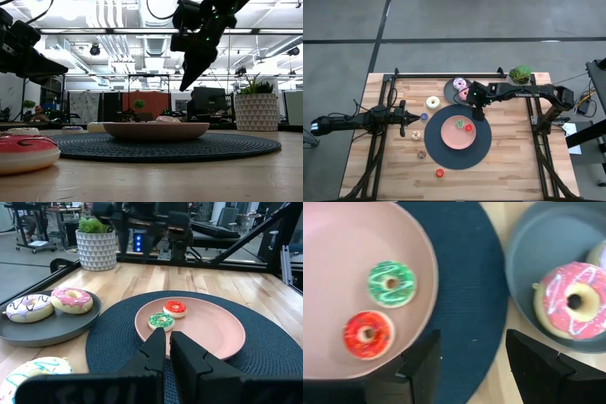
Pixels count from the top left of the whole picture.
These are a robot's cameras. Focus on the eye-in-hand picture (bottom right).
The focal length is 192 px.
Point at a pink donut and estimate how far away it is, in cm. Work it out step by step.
Pixel: (575, 302)
Endpoints: (568, 264), (587, 338)
Apparent size = √((587 − 568)² + (338 − 264)²) = 76 px
Physical size ≈ 8.0 cm
Depth = focal length × physical size ÷ apparent size = 192 × 8.0 ÷ 76 = 20.2 cm
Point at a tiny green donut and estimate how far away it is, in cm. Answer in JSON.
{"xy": [391, 283], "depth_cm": 20.1}
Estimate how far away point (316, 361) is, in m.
0.190
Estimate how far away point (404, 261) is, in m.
0.216
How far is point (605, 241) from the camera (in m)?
0.219
